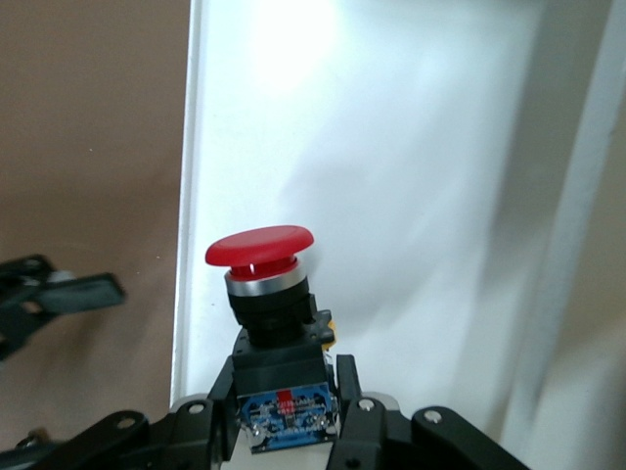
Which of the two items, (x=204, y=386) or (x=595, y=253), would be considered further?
(x=204, y=386)

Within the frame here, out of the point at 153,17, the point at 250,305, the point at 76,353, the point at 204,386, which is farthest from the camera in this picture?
the point at 76,353

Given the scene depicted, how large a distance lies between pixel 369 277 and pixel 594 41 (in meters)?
0.17

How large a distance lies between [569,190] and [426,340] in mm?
109

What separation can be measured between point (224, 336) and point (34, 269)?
6.36 inches

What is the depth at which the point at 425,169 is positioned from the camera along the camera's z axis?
0.19m

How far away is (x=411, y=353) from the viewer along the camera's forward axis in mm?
217

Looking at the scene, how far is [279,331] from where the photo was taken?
0.13 m

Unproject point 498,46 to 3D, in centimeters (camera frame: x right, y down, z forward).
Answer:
(9.0, -9.4, 18.5)

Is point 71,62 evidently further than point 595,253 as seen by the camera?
Yes

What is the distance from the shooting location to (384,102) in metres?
0.18

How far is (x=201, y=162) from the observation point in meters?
0.19

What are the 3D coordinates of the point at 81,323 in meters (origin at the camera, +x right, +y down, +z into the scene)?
(-0.226, 0.084, 0.363)

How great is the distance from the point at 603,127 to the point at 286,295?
0.566 feet

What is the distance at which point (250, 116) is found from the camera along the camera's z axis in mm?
185

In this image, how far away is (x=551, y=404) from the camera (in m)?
0.21

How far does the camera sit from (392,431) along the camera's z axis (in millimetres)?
109

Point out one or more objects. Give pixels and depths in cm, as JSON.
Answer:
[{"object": "red button", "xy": [267, 285], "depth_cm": 12.8}, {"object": "smooth white drawer", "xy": [412, 148], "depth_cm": 18.9}]
